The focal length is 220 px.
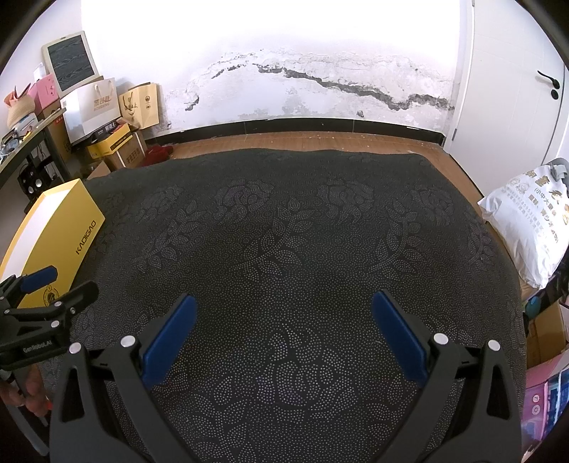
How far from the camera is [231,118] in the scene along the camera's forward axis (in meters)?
1.398

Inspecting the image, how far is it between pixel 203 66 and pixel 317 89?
2.629 ft

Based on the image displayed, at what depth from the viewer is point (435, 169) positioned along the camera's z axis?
37.6 centimetres

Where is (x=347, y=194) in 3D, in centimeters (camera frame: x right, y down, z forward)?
(9.5, -5.9, 32.4)

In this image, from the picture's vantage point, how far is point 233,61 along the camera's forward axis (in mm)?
1069

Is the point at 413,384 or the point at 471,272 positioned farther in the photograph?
the point at 471,272

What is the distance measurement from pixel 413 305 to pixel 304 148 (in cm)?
126.0

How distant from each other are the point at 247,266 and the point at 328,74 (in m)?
1.438

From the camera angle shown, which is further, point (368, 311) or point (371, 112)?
point (371, 112)

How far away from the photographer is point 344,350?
0.184 meters

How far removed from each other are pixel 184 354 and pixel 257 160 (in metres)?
0.347

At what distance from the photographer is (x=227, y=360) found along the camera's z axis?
0.593ft

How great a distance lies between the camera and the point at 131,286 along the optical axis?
0.764 feet

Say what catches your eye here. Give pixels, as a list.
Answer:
- yellow box [60, 246]
- white printed sack [530, 217]
- white door [516, 71]

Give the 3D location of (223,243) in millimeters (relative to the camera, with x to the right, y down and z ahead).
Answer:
(-81, 13, 273)

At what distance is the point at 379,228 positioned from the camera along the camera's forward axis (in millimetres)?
278

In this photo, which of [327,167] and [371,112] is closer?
[327,167]

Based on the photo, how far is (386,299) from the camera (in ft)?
0.311
